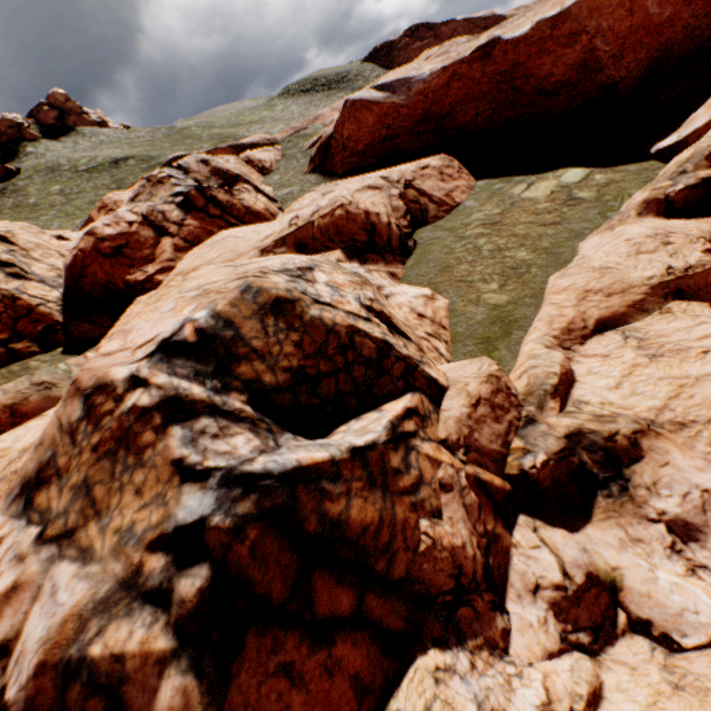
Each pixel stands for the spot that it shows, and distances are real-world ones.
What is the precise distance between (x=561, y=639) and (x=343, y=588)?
14.1 feet

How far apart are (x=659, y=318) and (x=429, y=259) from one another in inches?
419

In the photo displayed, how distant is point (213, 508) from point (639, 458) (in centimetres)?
908

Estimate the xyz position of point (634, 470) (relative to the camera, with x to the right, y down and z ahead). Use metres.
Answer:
(6.12, 2.50, 9.79)

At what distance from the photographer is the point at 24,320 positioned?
74.3 ft

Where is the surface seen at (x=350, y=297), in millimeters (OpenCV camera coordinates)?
(-158, -1556, 11238)

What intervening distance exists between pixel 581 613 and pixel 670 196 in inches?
622

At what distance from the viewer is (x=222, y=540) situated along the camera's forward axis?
654cm

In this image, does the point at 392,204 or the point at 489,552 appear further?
the point at 392,204

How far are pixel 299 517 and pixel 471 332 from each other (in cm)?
1153

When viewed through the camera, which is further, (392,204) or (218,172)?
(218,172)

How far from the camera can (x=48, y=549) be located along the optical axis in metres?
6.89

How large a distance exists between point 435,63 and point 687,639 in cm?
4169

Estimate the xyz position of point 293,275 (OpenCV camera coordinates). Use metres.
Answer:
(-1.62, -2.13, 11.03)

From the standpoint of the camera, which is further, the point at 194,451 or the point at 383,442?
the point at 383,442

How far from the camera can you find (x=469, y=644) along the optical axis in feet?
25.5

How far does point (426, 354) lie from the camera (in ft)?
43.6

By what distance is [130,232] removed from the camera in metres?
24.8

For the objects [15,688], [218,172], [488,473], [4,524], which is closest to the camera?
[15,688]

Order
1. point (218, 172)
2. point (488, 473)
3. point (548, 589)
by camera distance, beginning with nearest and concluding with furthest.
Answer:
1. point (548, 589)
2. point (488, 473)
3. point (218, 172)

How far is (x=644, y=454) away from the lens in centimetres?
990

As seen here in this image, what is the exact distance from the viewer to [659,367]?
11125 millimetres

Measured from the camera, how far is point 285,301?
9.92 m
